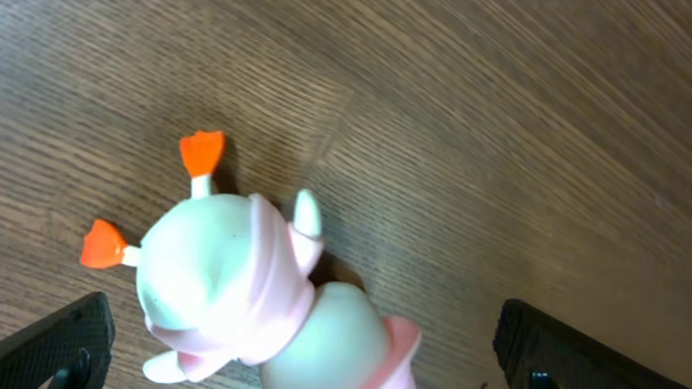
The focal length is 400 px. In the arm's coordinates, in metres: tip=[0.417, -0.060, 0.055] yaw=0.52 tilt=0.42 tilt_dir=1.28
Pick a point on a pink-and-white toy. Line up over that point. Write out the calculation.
Pink-and-white toy: pixel (231, 286)
Spot straight below the gripper: (284, 271)
Offset right in the picture ≈ -0.016 m
Offset up in the picture ≈ 0.000 m
Picture right, in the arm's axes = (cos(yaw), sin(yaw)) = (cos(0.52), sin(0.52)) = (0.868, 0.497)
Picture up, in the arm's axes = (-sin(yaw), cos(yaw)) = (-0.497, 0.868)
Move = offset right * picture right + offset up * picture up = -0.016 * (0.868, 0.497) + 0.000 * (-0.497, 0.868) = (-0.014, -0.008) m
Target = tip + move = (0.417, -0.060) + (-0.014, -0.008) = (0.403, -0.068) m
Distance to move = sqrt((-0.014)^2 + (-0.008)^2) = 0.016 m
Lined up before the move (within 0.02 m)? 0.016 < 0.02, so yes
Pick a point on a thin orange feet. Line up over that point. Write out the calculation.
Thin orange feet: pixel (202, 152)
Spot straight below the gripper: (284, 271)
Offset right in the picture ≈ -0.021 m
Offset up in the picture ≈ 0.034 m
Picture right, in the arm's axes = (cos(yaw), sin(yaw)) = (cos(0.52), sin(0.52)) = (0.868, 0.497)
Picture up, in the arm's axes = (-sin(yaw), cos(yaw)) = (-0.497, 0.868)
Move = offset right * picture right + offset up * picture up = -0.021 * (0.868, 0.497) + 0.034 * (-0.497, 0.868) = (-0.035, 0.019) m
Target = tip + move = (0.417, -0.060) + (-0.035, 0.019) = (0.382, -0.041) m
Distance to move = sqrt((-0.035)^2 + 0.019^2) = 0.040 m
Lined up before the move (within 0.02 m)? 0.040 >= 0.02, so no
